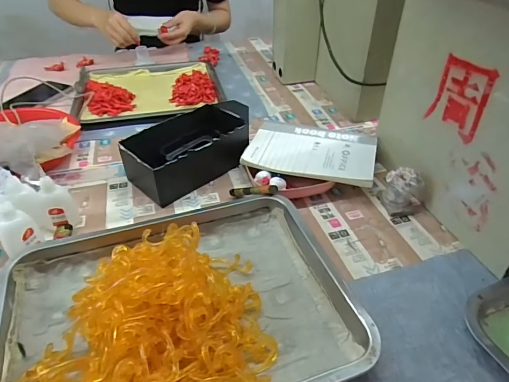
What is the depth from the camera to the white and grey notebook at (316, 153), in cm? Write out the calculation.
Edge pixels: (249, 142), (375, 162)
Real size parallel to the image plane: about 20.5 cm
Apparent size = sqrt((375 - 249)^2 + (162 - 142)^2) = 128 px
Focal length: about 360 px
Depth = focal length * real size / apparent size = 360 * 20.5 / 128 = 57.7 cm
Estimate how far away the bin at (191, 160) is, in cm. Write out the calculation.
Edge pixels: (125, 174), (248, 117)
Real size parallel to the image plane: about 21.8 cm
Apparent size = sqrt((248 - 125)^2 + (174 - 117)^2) = 136 px
Depth = focal length * real size / apparent size = 360 * 21.8 / 136 = 57.7 cm
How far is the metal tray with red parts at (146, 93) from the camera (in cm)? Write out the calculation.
Edge pixels: (81, 107), (224, 92)
Real size parallel to the image plane: about 32.3 cm
Apparent size = sqrt((224 - 81)^2 + (107 - 92)^2) = 144 px
Depth = focal length * real size / apparent size = 360 * 32.3 / 144 = 80.7 cm
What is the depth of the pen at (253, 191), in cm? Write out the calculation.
Edge pixels: (229, 193), (278, 189)
Real size parallel to the image plane: about 7.0 cm
Apparent size = sqrt((278 - 229)^2 + (193 - 189)^2) = 49 px
Depth = focal length * real size / apparent size = 360 * 7.0 / 49 = 51.4 cm
